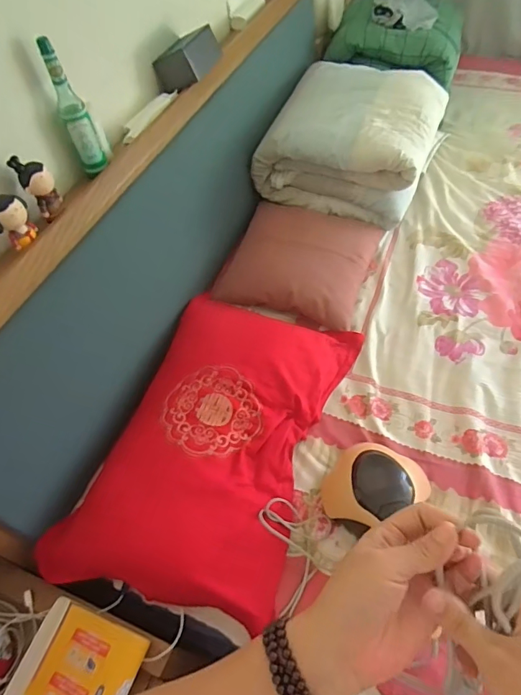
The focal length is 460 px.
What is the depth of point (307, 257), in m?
1.220
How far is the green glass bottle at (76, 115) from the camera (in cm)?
84.2
